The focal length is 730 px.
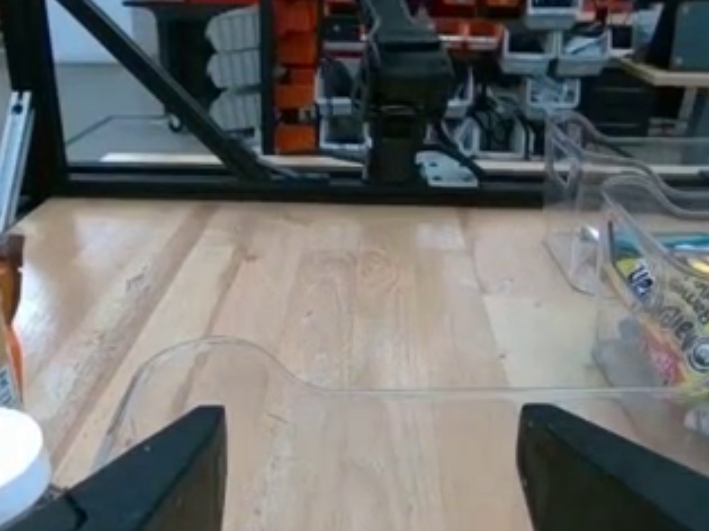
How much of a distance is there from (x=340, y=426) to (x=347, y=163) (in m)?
0.47

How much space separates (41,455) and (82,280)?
39.6cm

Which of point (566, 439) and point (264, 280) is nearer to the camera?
point (566, 439)

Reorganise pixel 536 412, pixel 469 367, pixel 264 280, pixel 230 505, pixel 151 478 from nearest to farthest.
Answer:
pixel 151 478 → pixel 536 412 → pixel 230 505 → pixel 469 367 → pixel 264 280

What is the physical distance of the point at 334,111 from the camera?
2501mm

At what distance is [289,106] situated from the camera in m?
2.75

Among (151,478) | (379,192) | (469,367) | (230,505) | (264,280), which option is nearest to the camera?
(151,478)

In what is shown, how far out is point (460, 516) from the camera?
33.2cm

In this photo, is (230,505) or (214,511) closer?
(214,511)

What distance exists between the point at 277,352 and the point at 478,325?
0.14 metres

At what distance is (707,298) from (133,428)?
30.4 centimetres

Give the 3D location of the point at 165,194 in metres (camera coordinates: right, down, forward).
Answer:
(-0.201, -0.074, 0.760)

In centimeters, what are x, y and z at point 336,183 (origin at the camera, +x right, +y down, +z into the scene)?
(-2.1, -8.4, 75.9)

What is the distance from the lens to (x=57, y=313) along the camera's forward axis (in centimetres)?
50.9

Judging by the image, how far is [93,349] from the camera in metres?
0.46

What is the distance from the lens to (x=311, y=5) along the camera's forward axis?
2.56m

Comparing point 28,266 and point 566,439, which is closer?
point 566,439

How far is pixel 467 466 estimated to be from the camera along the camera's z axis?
365 mm

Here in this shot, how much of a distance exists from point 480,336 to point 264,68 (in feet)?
7.85

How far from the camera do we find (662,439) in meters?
0.38

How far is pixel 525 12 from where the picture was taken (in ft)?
9.70

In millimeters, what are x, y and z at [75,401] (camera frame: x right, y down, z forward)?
(-162, 79, 405)

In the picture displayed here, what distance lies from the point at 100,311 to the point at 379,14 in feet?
1.28
